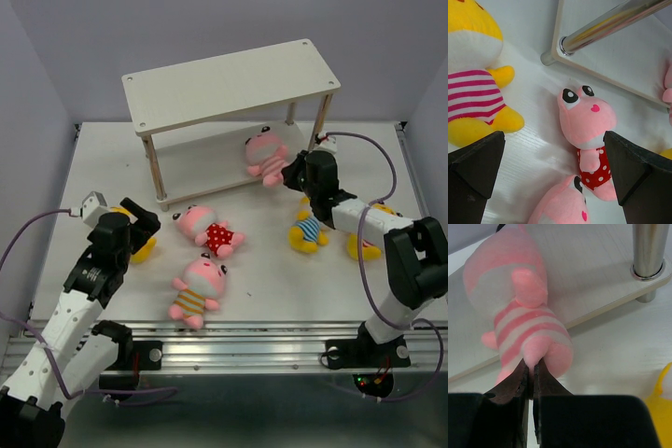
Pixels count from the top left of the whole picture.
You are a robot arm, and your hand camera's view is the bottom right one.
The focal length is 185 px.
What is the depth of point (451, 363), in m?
0.296
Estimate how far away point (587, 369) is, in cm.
26.0
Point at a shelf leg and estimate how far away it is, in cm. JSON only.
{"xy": [648, 247], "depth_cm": 14.8}
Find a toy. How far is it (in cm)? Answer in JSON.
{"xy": [520, 312], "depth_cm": 16.9}
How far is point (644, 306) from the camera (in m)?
0.245
